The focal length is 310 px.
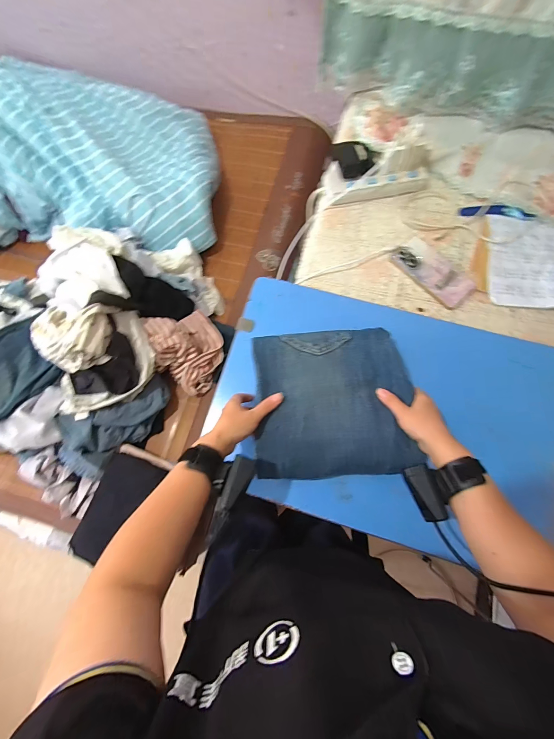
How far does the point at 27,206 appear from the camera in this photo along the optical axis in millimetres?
979

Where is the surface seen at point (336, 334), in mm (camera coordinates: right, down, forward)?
(101, -59, 529)

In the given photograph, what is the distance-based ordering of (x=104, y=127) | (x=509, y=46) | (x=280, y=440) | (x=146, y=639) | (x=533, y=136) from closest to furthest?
(x=146, y=639), (x=280, y=440), (x=509, y=46), (x=533, y=136), (x=104, y=127)

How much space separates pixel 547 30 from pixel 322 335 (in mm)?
610

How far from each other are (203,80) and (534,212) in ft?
3.724

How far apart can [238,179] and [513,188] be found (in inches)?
33.32

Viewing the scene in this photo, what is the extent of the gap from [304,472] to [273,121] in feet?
4.229

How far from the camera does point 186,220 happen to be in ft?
3.067

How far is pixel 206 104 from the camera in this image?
44.95 inches

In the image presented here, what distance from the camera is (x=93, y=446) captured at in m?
0.804

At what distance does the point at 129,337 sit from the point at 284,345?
0.463 meters

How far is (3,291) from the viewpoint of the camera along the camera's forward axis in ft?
3.258

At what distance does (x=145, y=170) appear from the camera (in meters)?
0.925

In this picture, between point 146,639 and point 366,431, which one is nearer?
point 146,639

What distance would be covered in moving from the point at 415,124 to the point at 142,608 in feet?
2.760

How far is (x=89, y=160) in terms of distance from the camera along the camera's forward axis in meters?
0.877

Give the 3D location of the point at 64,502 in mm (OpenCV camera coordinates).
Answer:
(-573, 359, 840)

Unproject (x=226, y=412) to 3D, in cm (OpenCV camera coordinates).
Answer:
(-7.6, 6.4, 46.8)

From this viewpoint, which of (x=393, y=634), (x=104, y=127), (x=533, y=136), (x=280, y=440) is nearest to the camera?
(x=393, y=634)

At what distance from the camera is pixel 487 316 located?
599 mm

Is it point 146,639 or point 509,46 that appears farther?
point 509,46

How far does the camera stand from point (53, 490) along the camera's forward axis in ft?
2.736
